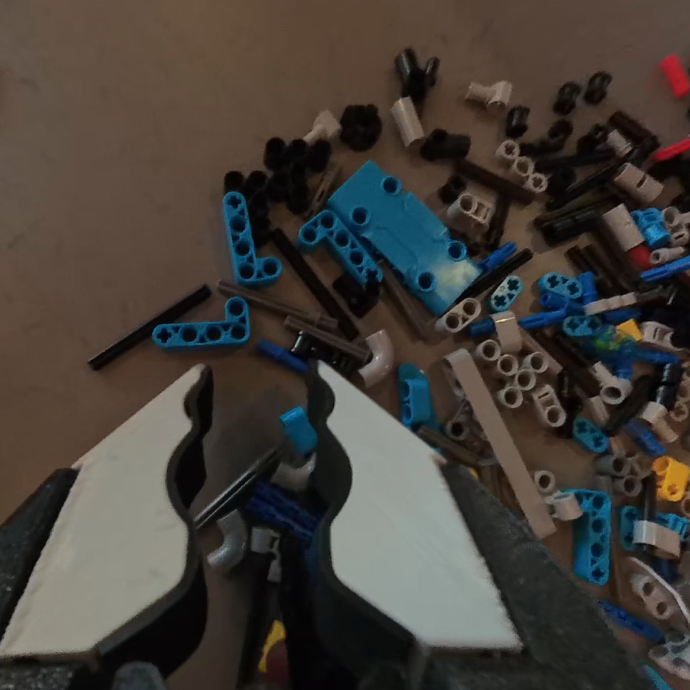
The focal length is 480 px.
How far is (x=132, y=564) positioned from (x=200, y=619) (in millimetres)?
14

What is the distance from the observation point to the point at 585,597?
7.1 centimetres

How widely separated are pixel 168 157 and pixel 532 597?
17.1 centimetres

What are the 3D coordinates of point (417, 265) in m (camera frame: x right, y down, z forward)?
(0.023, -0.025, 0.179)

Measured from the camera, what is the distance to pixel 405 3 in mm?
211

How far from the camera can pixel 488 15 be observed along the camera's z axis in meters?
0.220

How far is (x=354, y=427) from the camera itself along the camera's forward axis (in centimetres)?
10.5

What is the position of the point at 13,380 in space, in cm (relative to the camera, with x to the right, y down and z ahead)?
(-10.8, 1.1, 14.1)

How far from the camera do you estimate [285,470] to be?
0.150 metres

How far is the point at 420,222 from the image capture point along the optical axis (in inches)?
7.20

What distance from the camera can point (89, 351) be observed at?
150 mm

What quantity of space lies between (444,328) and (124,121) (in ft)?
0.440

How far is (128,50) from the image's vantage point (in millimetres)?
178

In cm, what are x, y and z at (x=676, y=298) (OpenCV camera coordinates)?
(12.0, -1.4, 20.5)

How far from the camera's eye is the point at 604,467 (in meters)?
0.181

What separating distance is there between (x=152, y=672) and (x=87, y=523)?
3.0 cm
